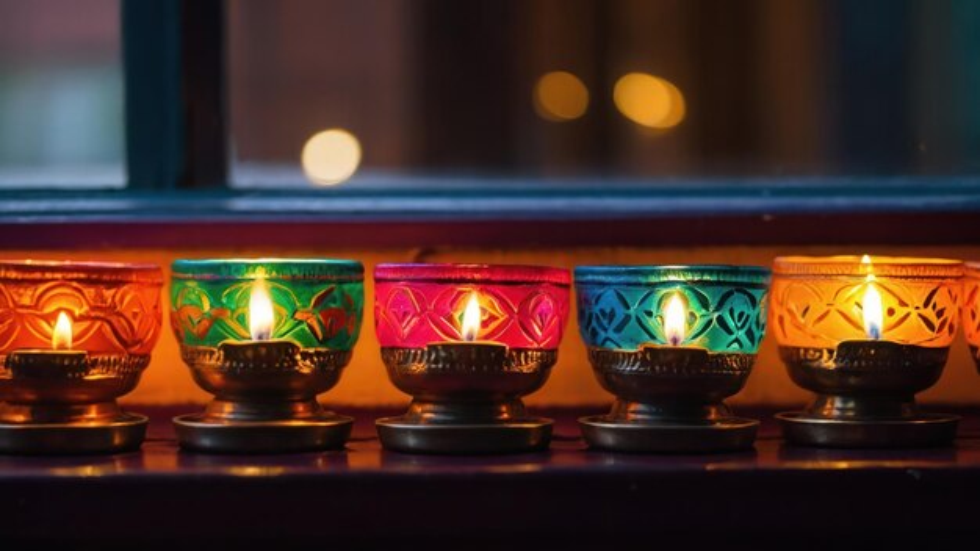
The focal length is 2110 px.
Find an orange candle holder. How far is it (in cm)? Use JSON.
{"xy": [866, 346], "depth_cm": 81.0}
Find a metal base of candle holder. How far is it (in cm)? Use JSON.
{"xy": [866, 396], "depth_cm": 82.0}
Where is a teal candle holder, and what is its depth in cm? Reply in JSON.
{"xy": [670, 352], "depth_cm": 79.4}
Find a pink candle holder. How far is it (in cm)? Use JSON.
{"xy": [468, 352], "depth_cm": 79.3}
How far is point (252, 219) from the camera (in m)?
0.914
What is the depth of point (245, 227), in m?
0.916
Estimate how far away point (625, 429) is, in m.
0.796
